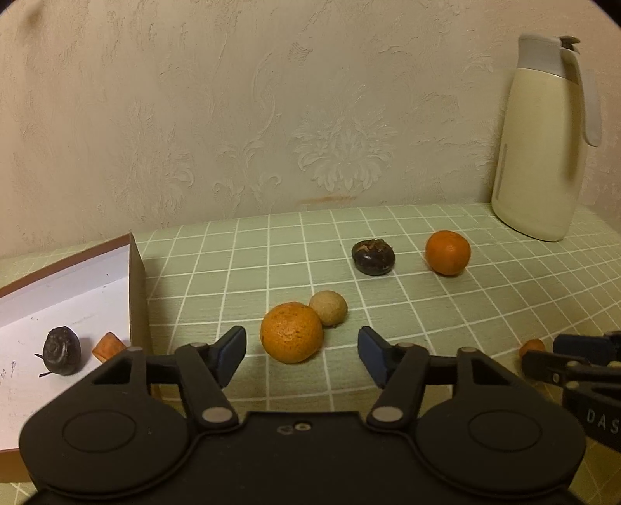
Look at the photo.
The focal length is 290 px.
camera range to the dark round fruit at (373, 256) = 24.5 centimeters
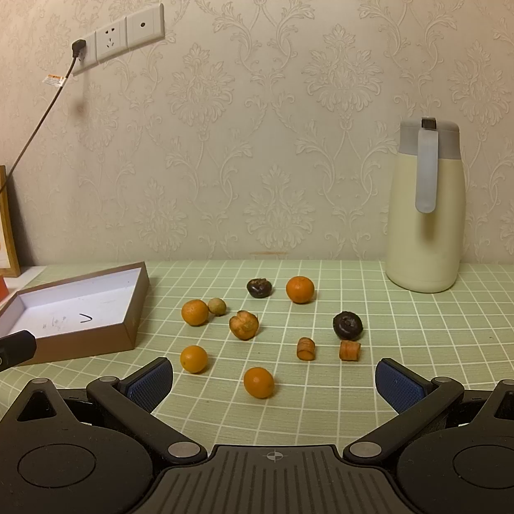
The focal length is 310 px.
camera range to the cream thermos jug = 35.4 centimeters
